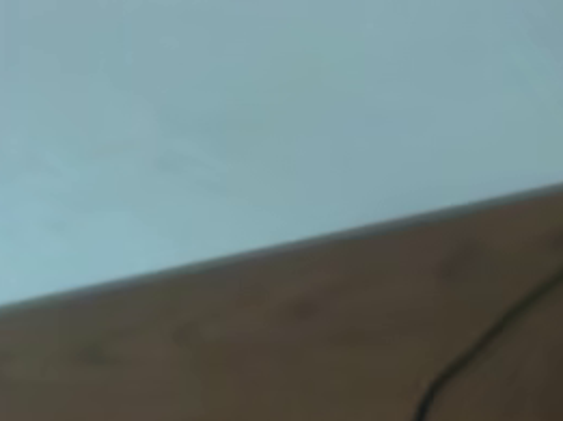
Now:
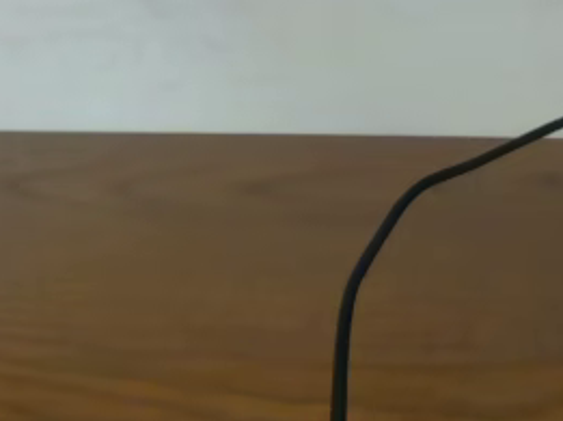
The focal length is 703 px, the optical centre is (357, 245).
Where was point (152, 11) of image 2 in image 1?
[172, 167]
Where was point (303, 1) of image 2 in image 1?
[300, 126]
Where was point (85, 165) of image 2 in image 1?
[152, 313]
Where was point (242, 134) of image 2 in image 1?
[278, 246]
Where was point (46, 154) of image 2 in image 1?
[116, 308]
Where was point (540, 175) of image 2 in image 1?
[550, 234]
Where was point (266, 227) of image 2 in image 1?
[319, 353]
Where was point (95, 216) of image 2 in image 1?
[174, 372]
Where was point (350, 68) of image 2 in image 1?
[357, 169]
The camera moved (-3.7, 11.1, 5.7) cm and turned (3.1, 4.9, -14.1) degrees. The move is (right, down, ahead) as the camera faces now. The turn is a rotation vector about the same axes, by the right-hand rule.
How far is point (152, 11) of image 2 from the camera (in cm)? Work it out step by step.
Match in image 1: (172, 167)
Lens distortion: small
Without the rotation = (172, 167) rotated by (-3.1, -4.9, 14.1) degrees = (129, 153)
Parallax in y = 153 - 11 = 142 px
Pixels from centre = 153 - 245 = -92 px
Depth = (focal length * move down - pixels from centre * move ahead) / parallax = (703 * 11.1 - (-92) * 5.7) / 142 = (7803.3 - (-524.4)) / 142 = 8327.7 / 142 = 58.6 cm
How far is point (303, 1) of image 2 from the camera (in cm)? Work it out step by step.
Match in image 1: (300, 126)
Lens distortion: small
Without the rotation = (300, 126) rotated by (-3.1, -4.9, 14.1) degrees = (266, 146)
Parallax in y = 146 - 1 = 145 px
Pixels from centre = 146 - 245 = -99 px
Depth = (focal length * move down - pixels from centre * move ahead) / parallax = (703 * 11.1 - (-99) * 5.7) / 145 = (7803.3 - (-564.3)) / 145 = 8367.6 / 145 = 57.7 cm
